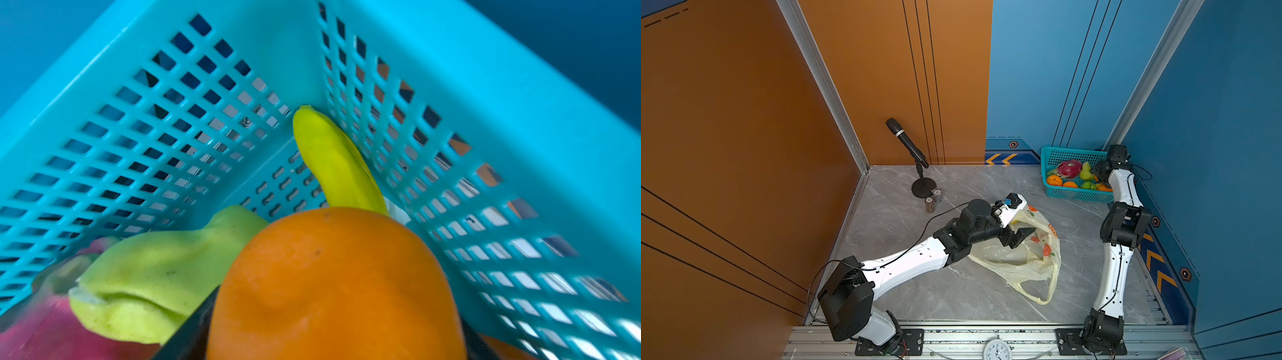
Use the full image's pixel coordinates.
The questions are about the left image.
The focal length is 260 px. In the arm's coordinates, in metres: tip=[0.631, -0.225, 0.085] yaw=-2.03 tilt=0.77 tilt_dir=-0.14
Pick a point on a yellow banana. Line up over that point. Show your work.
Yellow banana: at (335, 163)
Where the gripper would land: (321, 297)
Gap right in the picture ≈ -0.003 m
Gap up in the picture ≈ 0.053 m
Picture right, in the arm's axes = (cos(yaw), sin(yaw)) = (cos(-2.03), sin(-2.03)) = (-0.443, -0.896)
Picture up, in the arm's axes = (-sin(yaw), cos(yaw)) = (0.896, -0.443)
Move = gap right × picture right + gap up × picture up = -0.003 × (-0.443, -0.896) + 0.053 × (0.896, -0.443) = (0.049, -0.021) m
Goal = tip + move = (0.631, -0.225) + (0.049, -0.021) = (0.680, -0.246) m
Distance to move = √(0.049² + (-0.021)²) = 0.053 m
Lined up before moving (within 0.02 m)? 0.053 ≥ 0.02, so no
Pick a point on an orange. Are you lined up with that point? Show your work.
Orange: at (335, 286)
Where the gripper would land: (321, 297)
Gap right in the picture ≈ 0.014 m
Gap up in the picture ≈ 0.012 m
Picture right, in the arm's axes = (cos(yaw), sin(yaw)) = (cos(-2.03), sin(-2.03)) = (-0.443, -0.896)
Picture up, in the arm's axes = (-sin(yaw), cos(yaw)) = (0.896, -0.443)
Move = gap right × picture right + gap up × picture up = 0.014 × (-0.443, -0.896) + 0.012 × (0.896, -0.443) = (0.005, -0.018) m
Goal = tip + move = (0.631, -0.225) + (0.005, -0.018) = (0.636, -0.243) m
Distance to move = √(0.005² + (-0.018)²) = 0.019 m
Lined up (within 0.02 m)? 0.019 < 0.02, so yes
